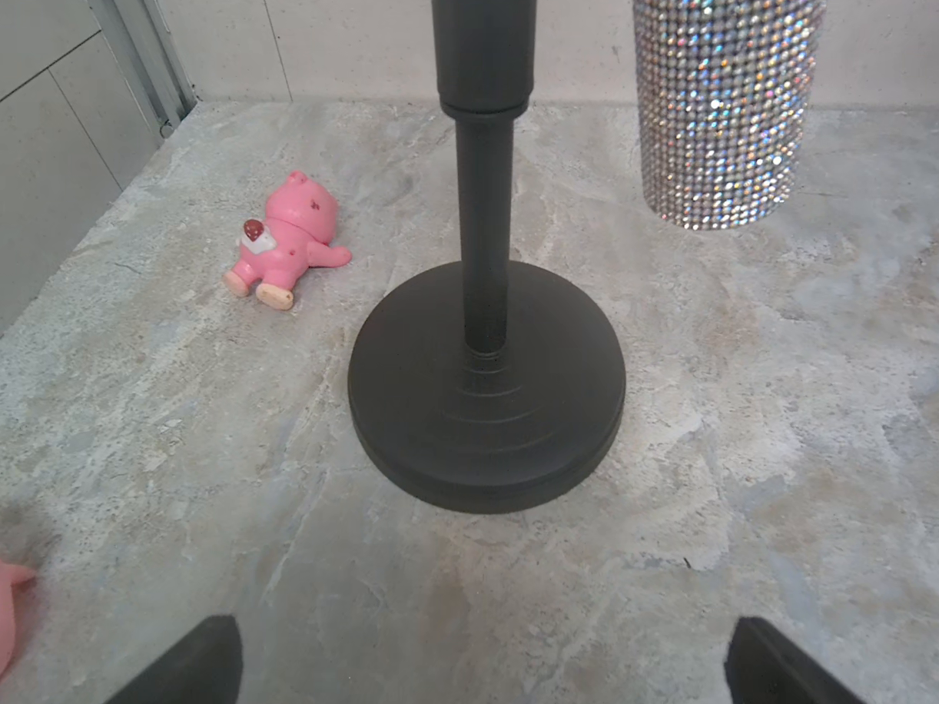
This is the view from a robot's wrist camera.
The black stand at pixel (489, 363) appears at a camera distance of 19.9 cm.
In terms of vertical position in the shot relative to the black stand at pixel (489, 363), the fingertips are further down.
